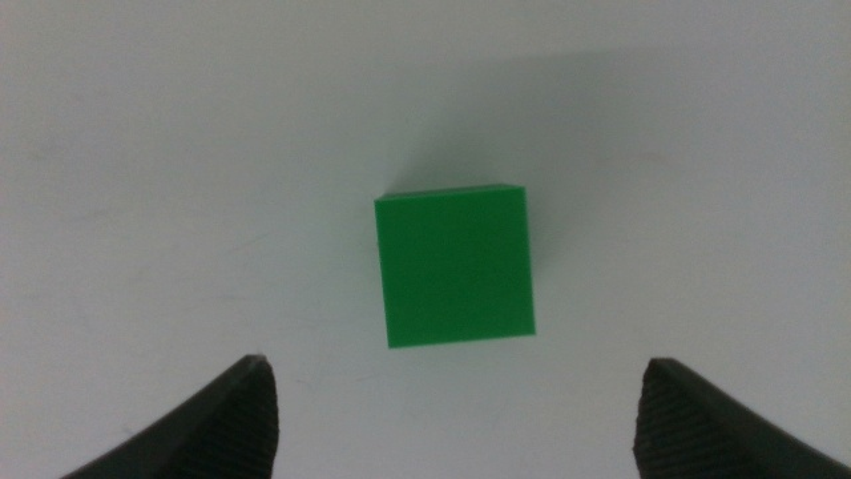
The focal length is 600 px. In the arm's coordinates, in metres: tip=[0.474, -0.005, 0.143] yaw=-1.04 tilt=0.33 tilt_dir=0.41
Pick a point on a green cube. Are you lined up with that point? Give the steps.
Green cube: at (455, 268)
Where the gripper would land: (432, 335)
Offset right in the picture ≈ 0.007 m
Offset up in the picture ≈ 0.022 m
Picture right, in the arm's axes = (cos(yaw), sin(yaw)) = (cos(-1.04), sin(-1.04)) = (0.506, -0.862)
Picture up, in the arm's axes = (-sin(yaw), cos(yaw)) = (0.862, 0.506)
Move = offset right × picture right + offset up × picture up = 0.007 × (0.506, -0.862) + 0.022 × (0.862, 0.506) = (0.023, 0.005) m
Goal = tip + move = (0.474, -0.005) + (0.023, 0.005) = (0.497, 0.000) m
Length of the move = √(0.023² + 0.005²) = 0.024 m
Lined up (within 0.02 m)? 0.024 ≥ 0.02, so no
